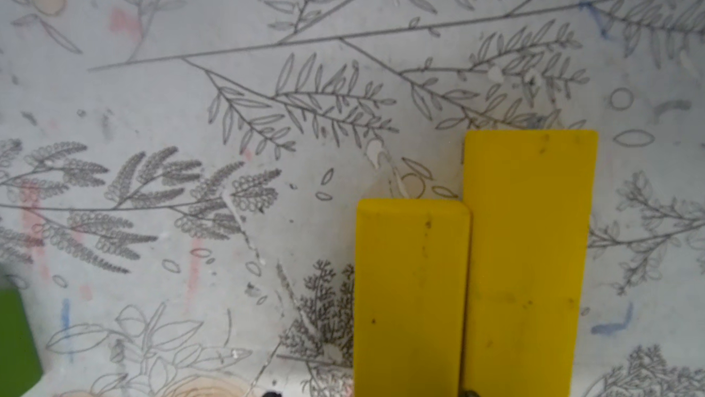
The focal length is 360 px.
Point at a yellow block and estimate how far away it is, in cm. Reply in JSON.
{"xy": [407, 302], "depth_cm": 9.6}
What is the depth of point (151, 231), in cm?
10.7
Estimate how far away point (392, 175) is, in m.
0.104
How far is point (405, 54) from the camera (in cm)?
9.8
